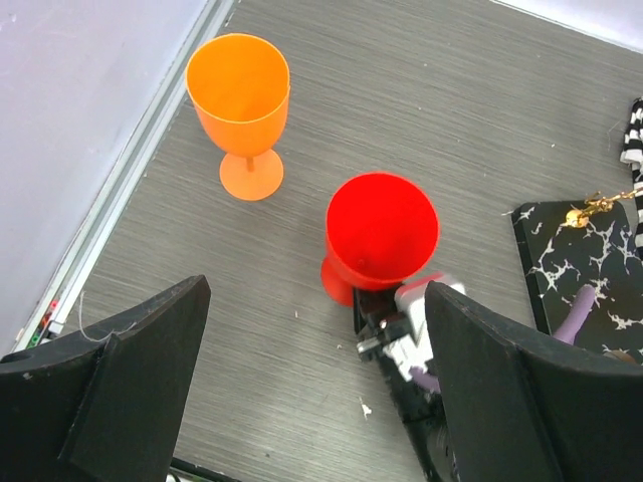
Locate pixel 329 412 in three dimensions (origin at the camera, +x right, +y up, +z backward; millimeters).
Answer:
(7, -172, -399)

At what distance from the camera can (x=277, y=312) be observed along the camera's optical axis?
42.3 cm

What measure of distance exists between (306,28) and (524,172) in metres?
0.35

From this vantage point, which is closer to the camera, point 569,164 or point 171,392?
point 171,392

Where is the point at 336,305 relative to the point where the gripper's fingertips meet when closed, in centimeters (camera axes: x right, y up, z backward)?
(1.8, -5.2, -28.1)

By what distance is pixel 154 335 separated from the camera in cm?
10.1

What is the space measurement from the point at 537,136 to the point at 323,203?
0.31 m

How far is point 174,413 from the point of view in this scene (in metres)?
0.12

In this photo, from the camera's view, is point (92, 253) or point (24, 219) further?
point (92, 253)

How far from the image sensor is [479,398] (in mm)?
99

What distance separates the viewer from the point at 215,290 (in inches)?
16.65

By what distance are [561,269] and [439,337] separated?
394mm

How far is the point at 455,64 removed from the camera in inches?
21.33

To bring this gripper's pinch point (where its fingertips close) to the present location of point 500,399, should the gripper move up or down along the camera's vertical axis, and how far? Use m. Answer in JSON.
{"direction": "down", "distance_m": 0.018}

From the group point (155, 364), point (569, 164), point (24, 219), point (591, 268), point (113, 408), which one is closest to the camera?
point (113, 408)

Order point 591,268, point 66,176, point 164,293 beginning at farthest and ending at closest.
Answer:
point 591,268 > point 66,176 > point 164,293

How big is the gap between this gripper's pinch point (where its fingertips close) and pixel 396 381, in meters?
0.20

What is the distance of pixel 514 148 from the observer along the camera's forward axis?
51.2 cm

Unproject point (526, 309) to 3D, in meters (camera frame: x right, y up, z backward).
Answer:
(0.236, -0.077, -0.450)

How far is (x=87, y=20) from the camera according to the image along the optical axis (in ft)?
1.23

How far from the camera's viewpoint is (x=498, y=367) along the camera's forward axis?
0.09m

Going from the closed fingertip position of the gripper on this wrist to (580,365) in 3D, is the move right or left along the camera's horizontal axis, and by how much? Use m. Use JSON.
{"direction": "right", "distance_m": 0.048}

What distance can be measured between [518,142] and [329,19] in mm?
308

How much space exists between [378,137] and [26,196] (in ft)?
1.27

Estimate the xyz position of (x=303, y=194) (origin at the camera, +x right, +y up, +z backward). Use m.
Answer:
(-0.021, 0.057, -0.465)

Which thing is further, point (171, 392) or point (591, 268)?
point (591, 268)

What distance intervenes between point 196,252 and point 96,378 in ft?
1.21
